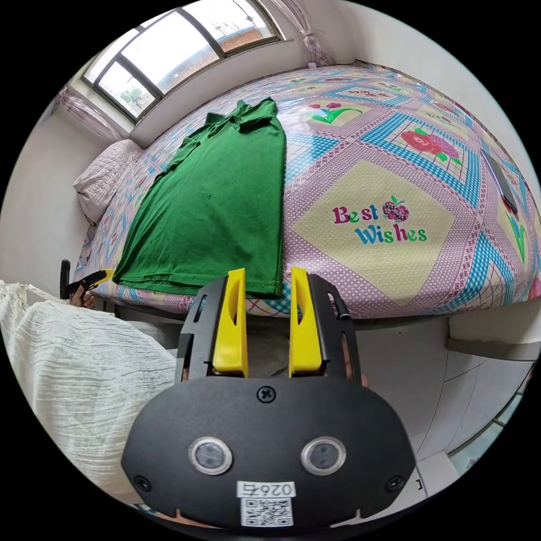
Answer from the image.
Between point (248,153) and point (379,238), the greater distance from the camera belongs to point (248,153).
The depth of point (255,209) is 24.0 centimeters.
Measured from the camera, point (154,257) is 31.1 centimeters away.
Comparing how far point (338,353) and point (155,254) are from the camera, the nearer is point (338,353).
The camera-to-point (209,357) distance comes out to 6.2 centimeters.
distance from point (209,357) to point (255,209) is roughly 22.6 centimeters
